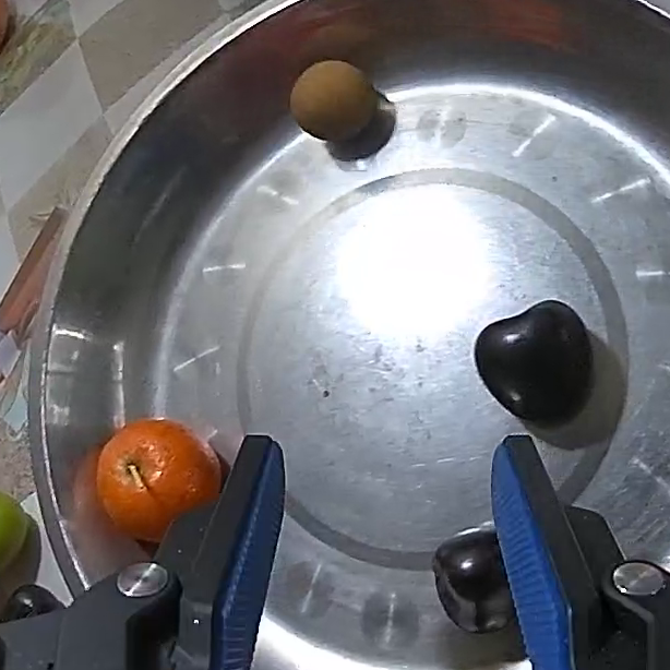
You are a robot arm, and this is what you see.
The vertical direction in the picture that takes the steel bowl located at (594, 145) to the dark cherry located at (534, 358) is down.
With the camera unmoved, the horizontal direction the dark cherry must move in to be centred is left.
